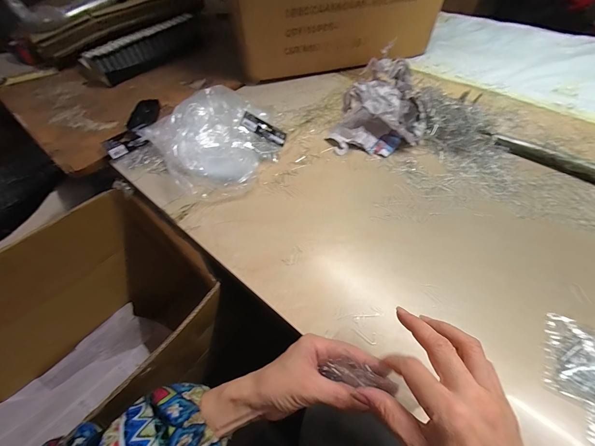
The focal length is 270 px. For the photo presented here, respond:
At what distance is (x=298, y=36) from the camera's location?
25.76 inches

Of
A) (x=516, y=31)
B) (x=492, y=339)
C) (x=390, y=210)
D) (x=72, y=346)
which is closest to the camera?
(x=492, y=339)

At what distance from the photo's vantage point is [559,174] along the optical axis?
0.49m

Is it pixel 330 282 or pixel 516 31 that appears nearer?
pixel 330 282

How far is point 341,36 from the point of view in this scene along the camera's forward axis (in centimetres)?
68.9

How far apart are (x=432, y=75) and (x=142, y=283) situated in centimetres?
102.7

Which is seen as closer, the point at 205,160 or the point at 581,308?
the point at 581,308

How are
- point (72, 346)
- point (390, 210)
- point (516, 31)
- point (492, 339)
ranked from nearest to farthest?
point (492, 339) < point (390, 210) < point (72, 346) < point (516, 31)

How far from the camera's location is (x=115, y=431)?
0.897 feet

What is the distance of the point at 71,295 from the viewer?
62.9 cm

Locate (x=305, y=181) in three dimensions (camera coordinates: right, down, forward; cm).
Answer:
(1.5, -7.9, 52.3)

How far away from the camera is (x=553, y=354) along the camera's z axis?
325 millimetres

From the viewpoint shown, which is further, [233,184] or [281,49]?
[281,49]

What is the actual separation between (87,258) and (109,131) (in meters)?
0.29

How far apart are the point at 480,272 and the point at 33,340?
0.93 metres

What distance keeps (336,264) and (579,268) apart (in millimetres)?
340

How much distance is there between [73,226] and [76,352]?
0.38 meters

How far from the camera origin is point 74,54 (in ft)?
2.55

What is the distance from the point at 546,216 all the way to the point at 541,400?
281 mm

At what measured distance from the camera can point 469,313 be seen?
0.36 meters

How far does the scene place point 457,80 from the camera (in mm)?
689

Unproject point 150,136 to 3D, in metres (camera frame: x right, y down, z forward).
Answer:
(-0.306, -0.180, 0.574)

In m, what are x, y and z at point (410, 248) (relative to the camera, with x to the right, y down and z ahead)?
(0.173, 0.040, 0.422)
